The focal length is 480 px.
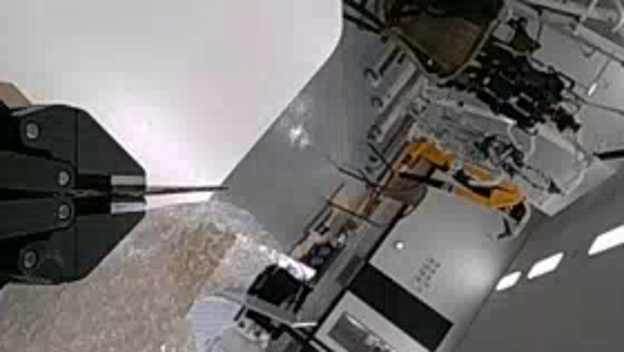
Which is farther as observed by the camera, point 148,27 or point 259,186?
point 259,186

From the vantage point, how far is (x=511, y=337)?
649.5cm

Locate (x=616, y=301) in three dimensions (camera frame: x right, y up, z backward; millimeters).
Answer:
(2814, -1165, -4238)

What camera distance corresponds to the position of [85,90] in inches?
15.35

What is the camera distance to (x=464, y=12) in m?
1.835

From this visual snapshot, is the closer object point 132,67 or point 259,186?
point 132,67

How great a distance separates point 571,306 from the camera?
17.012ft

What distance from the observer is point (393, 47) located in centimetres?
357.0

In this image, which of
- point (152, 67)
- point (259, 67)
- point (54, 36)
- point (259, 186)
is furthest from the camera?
point (259, 186)

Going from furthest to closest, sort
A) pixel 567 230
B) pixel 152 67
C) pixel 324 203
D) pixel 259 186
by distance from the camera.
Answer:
pixel 567 230 → pixel 324 203 → pixel 259 186 → pixel 152 67

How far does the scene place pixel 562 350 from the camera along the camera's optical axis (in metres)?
4.633

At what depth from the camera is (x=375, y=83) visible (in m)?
3.469

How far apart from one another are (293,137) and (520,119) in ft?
4.845

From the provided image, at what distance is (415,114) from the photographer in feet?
17.584

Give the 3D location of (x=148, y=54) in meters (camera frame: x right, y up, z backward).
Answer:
(-0.139, 0.103, -0.422)

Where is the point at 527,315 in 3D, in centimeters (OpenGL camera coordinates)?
(301.7, -195.5, -651.2)

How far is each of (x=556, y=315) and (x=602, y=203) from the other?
208.5cm

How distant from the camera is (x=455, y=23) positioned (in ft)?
6.490

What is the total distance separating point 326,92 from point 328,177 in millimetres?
1223

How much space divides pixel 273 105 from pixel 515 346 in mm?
6457

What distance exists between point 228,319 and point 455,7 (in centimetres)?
141.1

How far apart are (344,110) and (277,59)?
119.94 inches

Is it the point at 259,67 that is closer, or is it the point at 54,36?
the point at 54,36
